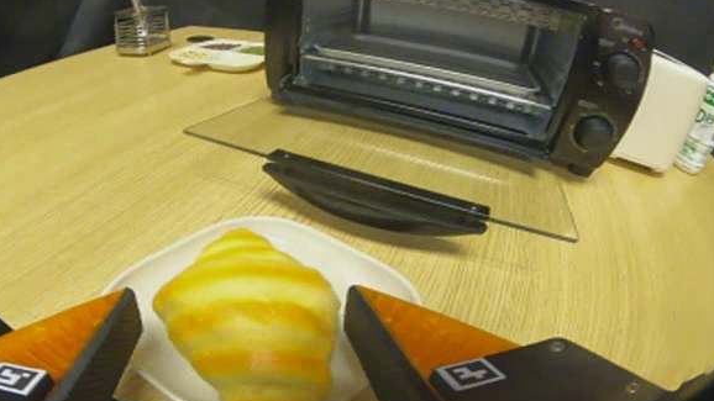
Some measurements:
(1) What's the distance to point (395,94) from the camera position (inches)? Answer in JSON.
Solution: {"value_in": 16.1}
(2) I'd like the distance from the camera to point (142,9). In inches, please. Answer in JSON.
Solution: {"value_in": 23.8}
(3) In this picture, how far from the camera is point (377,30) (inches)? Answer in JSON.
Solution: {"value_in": 22.0}
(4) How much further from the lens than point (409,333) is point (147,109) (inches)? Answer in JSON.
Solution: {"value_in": 12.0}
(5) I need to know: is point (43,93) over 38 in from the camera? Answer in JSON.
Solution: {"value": false}
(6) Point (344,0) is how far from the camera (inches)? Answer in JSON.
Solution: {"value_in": 18.9}
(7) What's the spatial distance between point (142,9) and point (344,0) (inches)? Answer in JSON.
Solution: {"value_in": 17.0}
